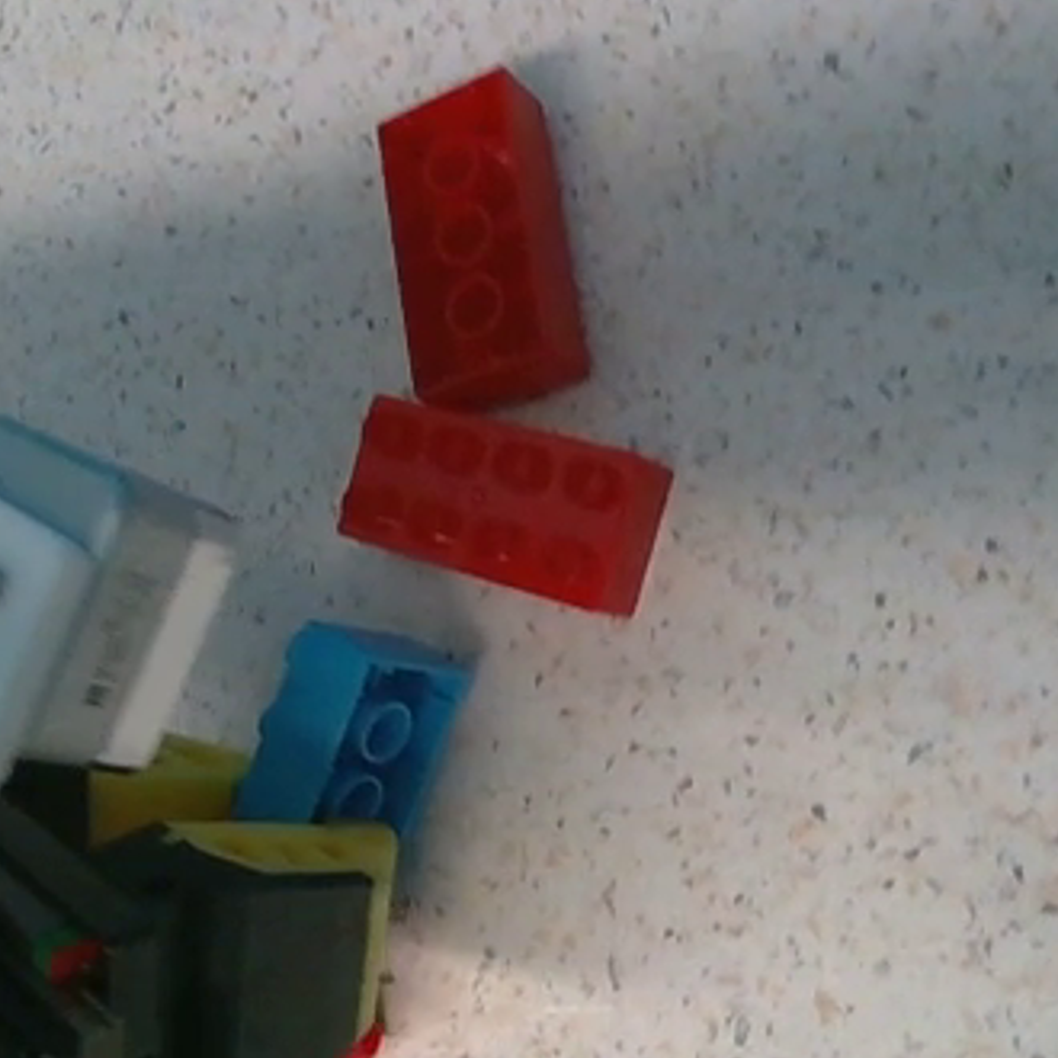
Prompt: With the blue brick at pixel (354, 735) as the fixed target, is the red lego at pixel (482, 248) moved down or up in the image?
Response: down

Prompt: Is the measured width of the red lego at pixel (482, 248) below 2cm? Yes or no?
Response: No.

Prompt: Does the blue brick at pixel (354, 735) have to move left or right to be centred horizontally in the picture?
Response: right

